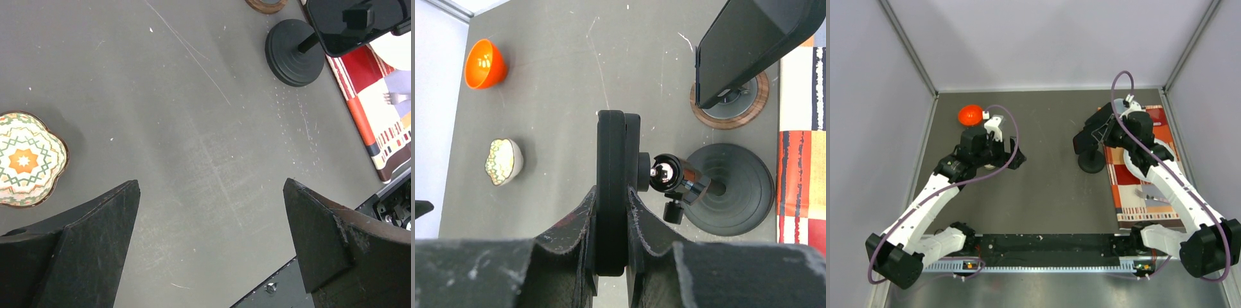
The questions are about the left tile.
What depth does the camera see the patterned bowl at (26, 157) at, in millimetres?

The depth is 278 mm.

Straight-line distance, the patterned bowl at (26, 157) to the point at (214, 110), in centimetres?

Around 24.1 cm, point to point.

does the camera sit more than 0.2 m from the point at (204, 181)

yes

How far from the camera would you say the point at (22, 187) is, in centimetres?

Roughly 27.2 cm.

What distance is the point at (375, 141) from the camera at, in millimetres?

Its depth is about 462 mm.

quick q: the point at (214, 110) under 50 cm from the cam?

yes

